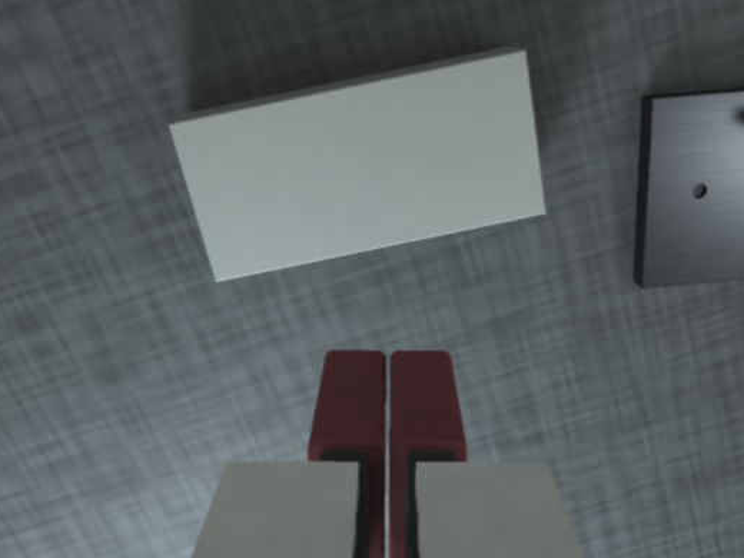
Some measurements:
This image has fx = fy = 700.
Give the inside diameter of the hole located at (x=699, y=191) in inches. 0.3 in
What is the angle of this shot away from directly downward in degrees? 20 degrees
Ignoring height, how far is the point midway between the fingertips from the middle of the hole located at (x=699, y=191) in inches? 6.6 in
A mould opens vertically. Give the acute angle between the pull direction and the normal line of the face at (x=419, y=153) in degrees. 0 degrees
